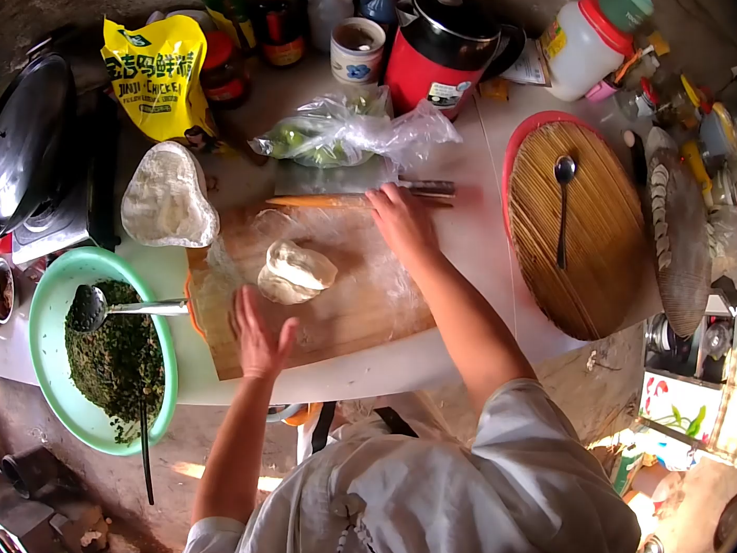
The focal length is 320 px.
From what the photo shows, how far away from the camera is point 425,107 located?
414 mm

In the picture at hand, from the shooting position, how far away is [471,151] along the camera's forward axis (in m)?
0.570

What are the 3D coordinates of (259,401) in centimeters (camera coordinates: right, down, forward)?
(-14.6, 17.5, 40.3)

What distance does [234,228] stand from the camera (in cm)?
49.8

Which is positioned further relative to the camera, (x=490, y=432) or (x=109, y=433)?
(x=109, y=433)

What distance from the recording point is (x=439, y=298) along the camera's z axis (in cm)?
39.4

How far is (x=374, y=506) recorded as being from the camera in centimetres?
22.7

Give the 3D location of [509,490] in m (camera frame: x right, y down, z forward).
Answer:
(0.115, 0.163, 0.188)

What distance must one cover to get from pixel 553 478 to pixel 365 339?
385 millimetres

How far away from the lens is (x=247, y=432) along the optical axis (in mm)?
358

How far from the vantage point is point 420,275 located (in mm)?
423

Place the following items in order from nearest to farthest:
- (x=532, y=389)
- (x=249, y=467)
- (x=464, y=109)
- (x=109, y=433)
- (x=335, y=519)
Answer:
1. (x=335, y=519)
2. (x=532, y=389)
3. (x=249, y=467)
4. (x=109, y=433)
5. (x=464, y=109)

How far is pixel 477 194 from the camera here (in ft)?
1.865

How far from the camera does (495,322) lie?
349 mm

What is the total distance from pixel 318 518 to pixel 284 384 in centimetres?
34.8

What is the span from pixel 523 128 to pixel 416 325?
380 mm

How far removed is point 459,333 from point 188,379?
0.506m

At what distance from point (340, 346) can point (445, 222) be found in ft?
0.921

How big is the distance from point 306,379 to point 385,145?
16.12 inches

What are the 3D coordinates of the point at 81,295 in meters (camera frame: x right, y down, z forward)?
(-0.551, 0.045, 0.435)

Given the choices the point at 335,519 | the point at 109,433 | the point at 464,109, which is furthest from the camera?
the point at 464,109

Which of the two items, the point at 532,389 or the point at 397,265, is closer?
the point at 532,389

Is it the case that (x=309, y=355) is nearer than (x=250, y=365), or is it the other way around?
(x=250, y=365)
